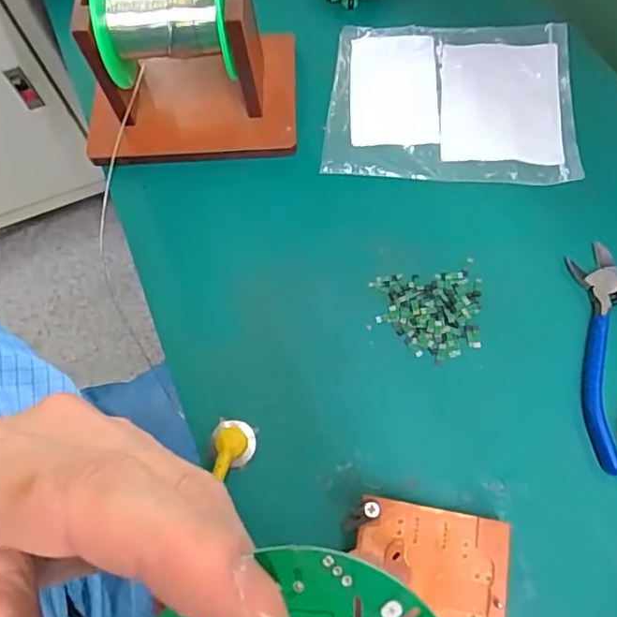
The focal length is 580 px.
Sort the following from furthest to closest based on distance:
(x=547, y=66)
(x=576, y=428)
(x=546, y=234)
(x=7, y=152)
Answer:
(x=7, y=152) > (x=547, y=66) > (x=546, y=234) > (x=576, y=428)

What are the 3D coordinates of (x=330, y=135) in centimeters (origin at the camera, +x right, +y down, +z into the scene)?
(1.5, -11.6, 38.0)

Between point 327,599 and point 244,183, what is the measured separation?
0.30m

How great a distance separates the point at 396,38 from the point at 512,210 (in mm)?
158

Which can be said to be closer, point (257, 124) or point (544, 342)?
point (544, 342)

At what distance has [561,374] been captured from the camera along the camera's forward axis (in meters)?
0.31

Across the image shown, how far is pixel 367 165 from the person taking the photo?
37.4cm

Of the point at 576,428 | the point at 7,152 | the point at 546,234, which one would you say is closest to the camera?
the point at 576,428

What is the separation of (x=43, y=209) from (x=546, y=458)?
3.283 ft

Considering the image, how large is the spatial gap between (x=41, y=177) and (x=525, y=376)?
951 mm

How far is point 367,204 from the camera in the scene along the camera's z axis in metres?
0.36

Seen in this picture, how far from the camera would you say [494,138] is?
14.59 inches

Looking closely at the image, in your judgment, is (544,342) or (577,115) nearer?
(544,342)

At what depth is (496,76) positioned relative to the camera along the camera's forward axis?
1.279 feet

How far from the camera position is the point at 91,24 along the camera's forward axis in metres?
0.32

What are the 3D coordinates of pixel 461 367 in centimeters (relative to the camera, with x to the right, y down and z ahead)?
(8.6, 3.3, 32.2)

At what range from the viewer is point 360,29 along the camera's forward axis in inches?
16.24

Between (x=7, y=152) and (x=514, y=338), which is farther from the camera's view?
(x=7, y=152)

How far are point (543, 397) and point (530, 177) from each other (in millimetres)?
141

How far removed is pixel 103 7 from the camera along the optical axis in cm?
32.8

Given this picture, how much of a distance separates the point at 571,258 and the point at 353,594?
280mm

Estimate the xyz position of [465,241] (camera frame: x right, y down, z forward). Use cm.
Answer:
(9.6, -4.1, 34.8)

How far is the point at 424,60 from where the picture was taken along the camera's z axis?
39.6 centimetres
